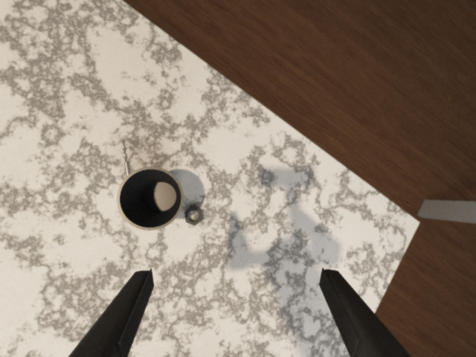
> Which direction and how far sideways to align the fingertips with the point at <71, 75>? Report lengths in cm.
24 cm to the left.
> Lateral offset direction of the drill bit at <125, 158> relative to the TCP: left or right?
My answer: left.
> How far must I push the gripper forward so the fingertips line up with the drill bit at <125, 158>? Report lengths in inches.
About 10 in along the axis.
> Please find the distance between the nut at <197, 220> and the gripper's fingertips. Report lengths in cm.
26 cm in a straight line.
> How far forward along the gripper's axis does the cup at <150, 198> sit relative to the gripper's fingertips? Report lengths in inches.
I'd say 10 in.
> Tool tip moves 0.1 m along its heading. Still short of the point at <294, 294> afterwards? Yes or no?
Yes.
